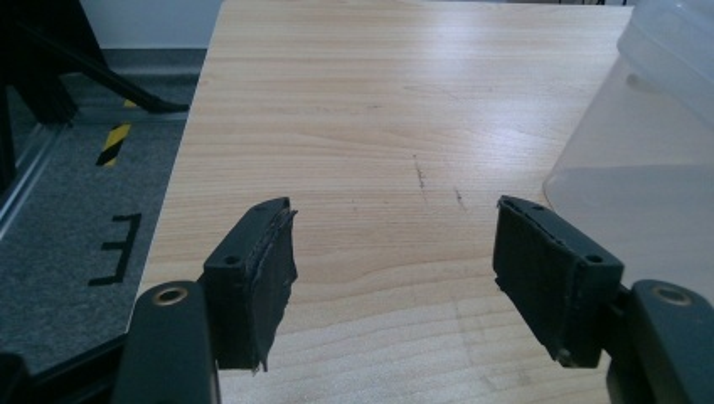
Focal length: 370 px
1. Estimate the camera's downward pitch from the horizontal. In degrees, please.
~49 degrees
